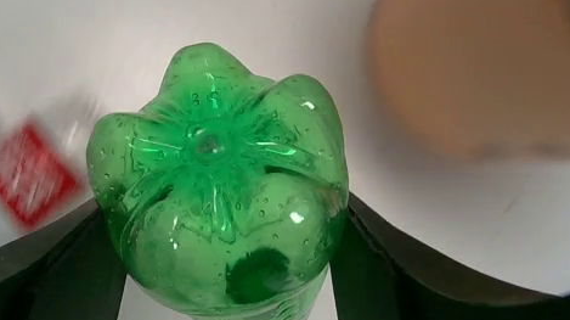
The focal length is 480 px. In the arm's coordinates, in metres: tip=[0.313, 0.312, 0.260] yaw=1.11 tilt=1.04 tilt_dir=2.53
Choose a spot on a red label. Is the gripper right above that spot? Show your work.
Red label: at (24, 170)
Where the gripper would land: (230, 193)
Offset right in the picture ≈ -0.097 m
Offset up in the picture ≈ 0.016 m
Picture right, in the arm's axes = (cos(yaw), sin(yaw)) = (cos(1.11), sin(1.11)) = (0.445, 0.896)
Picture up, in the arm's axes = (-sin(yaw), cos(yaw)) = (-0.896, 0.445)
Move = offset right × picture right + offset up × picture up = -0.097 × (0.445, 0.896) + 0.016 × (-0.896, 0.445) = (-0.058, -0.080) m
Goal = tip + move = (0.313, 0.312) + (-0.058, -0.080) = (0.255, 0.232) m
Length of the move = √((-0.058)² + (-0.080)²) = 0.099 m
Lined up (within 0.02 m)? 0.099 ≥ 0.02, so no
